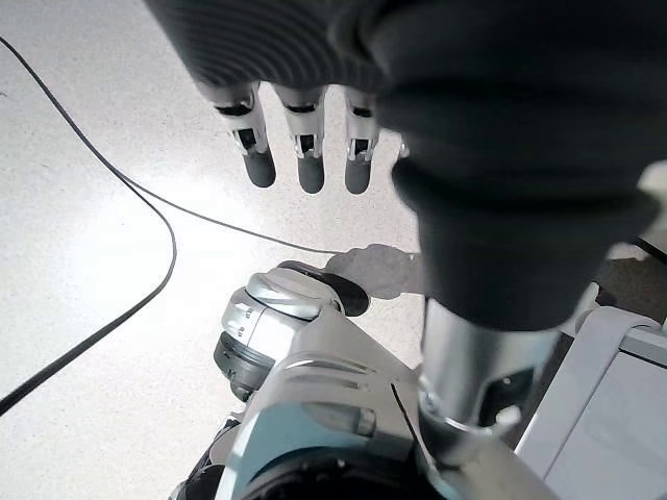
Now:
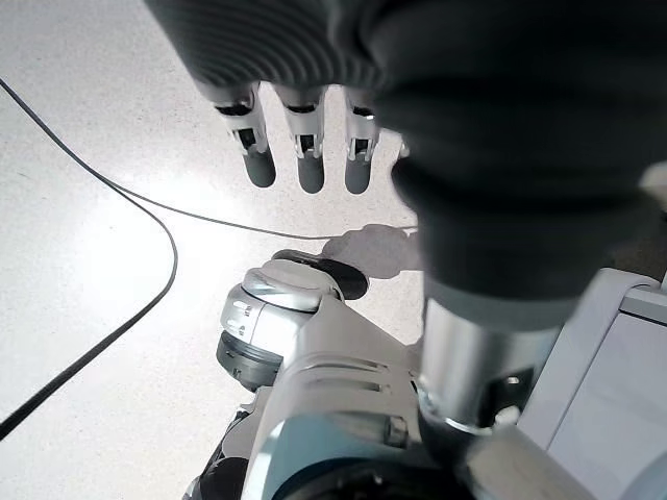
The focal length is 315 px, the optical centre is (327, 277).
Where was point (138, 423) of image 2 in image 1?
[124, 423]
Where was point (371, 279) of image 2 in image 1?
[373, 298]
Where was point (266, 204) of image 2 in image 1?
[276, 215]
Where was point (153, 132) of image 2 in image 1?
[175, 137]
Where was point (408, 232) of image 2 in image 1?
[411, 256]
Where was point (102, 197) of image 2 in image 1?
[118, 194]
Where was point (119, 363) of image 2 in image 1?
[113, 359]
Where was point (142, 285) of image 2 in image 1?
[146, 283]
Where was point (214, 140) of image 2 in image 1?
[232, 149]
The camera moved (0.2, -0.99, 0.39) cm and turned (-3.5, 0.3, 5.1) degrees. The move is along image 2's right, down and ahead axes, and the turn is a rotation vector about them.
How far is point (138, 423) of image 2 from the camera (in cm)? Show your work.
Same point in image 1: (124, 423)
Lens distortion: small
With the camera's turn undone = (124, 423) rotated by (3.5, -0.3, -5.1) degrees = (140, 418)
Shift in y = 418 - 423 = -5 px, too small to triangulate
Depth ≈ 62.9 cm
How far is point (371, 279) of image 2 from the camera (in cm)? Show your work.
Same point in image 1: (373, 298)
Lens distortion: small
With the camera's turn undone = (373, 298) rotated by (3.5, -0.3, -5.1) degrees = (372, 275)
Shift in y = 275 - 279 = -4 px, too small to triangulate
Depth ≈ 68.2 cm
